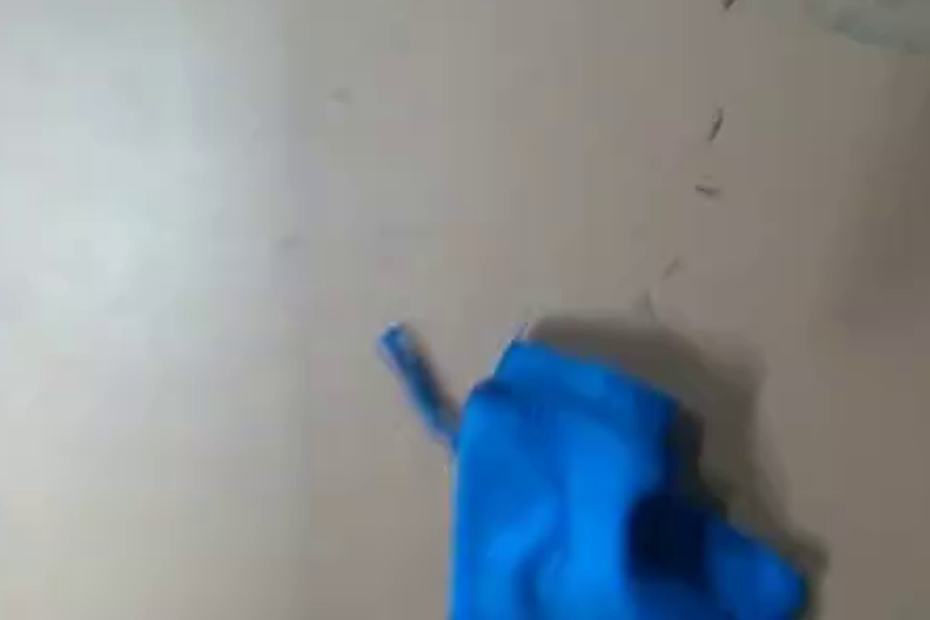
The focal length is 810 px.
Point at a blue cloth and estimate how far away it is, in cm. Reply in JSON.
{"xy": [598, 577], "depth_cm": 28.3}
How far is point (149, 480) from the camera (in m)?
0.373
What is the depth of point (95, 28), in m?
0.293
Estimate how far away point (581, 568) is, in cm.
28.6
